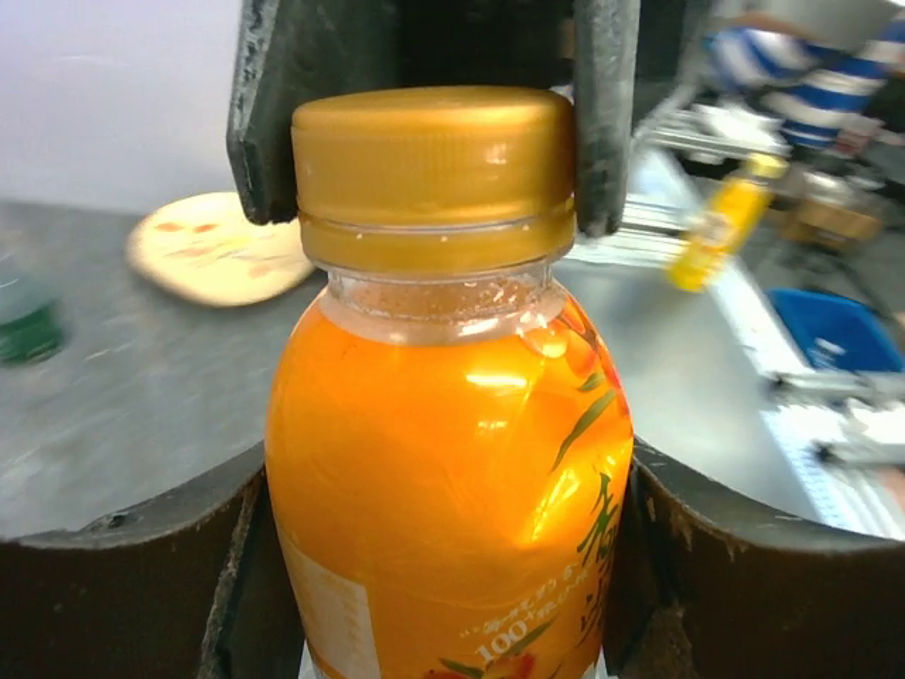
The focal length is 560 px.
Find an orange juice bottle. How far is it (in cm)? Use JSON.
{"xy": [450, 425], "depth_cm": 7.0}
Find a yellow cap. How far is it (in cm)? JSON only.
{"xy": [422, 180], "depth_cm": 6.6}
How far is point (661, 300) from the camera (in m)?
0.837
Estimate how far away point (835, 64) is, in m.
1.282
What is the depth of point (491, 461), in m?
0.071
